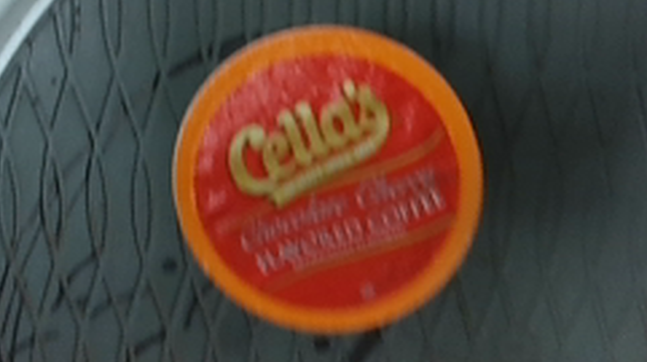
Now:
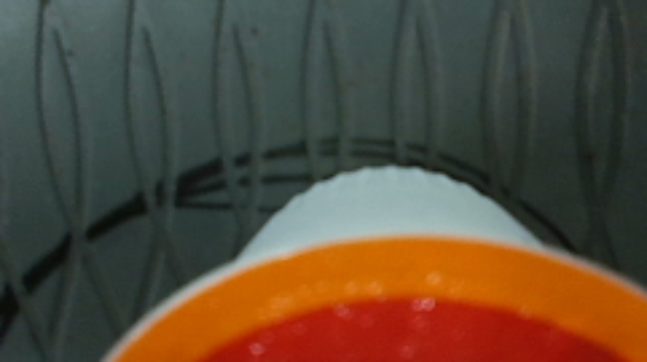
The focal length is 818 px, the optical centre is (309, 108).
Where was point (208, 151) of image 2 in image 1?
[237, 30]
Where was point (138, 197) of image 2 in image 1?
[197, 54]
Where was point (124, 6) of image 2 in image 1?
out of view
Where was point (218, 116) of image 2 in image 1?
[244, 11]
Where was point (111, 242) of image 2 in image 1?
[180, 79]
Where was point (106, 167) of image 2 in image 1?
[181, 36]
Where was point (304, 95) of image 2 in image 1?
[291, 2]
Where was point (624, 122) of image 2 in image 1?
[456, 24]
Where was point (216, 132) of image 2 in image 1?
[242, 20]
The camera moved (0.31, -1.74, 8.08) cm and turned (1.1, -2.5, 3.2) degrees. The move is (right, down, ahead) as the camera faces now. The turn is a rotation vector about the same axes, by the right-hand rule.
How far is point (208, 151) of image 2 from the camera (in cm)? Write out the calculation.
Match in image 1: (237, 30)
Lens distortion: small
Without the rotation = (237, 30) rotated by (-1.1, 2.5, -3.2) degrees = (269, 49)
Shift in y = 49 - 151 = -102 px
Pixels from centre = 49 - 108 = -59 px
Depth = (focal length · move down - pixels from centre · move ahead) / shift = (818 · (-1.74) - (-59) · 8.08) / (-102) = (-1423.32 - (-476.72)) / (-102) = -946.6 / (-102) = 9.3 cm
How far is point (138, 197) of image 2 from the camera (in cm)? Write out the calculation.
Match in image 1: (197, 54)
Lens distortion: small
Without the rotation = (197, 54) rotated by (-1.1, 2.5, -3.2) degrees = (231, 75)
Shift in y = 75 - 197 = -122 px
Pixels from centre = 75 - 108 = -33 px
Depth = (focal length · move down - pixels from centre · move ahead) / shift = (818 · (-1.74) - (-33) · 8.08) / (-122) = (-1423.32 - (-266.64)) / (-122) = -1156.68 / (-122) = 9.5 cm
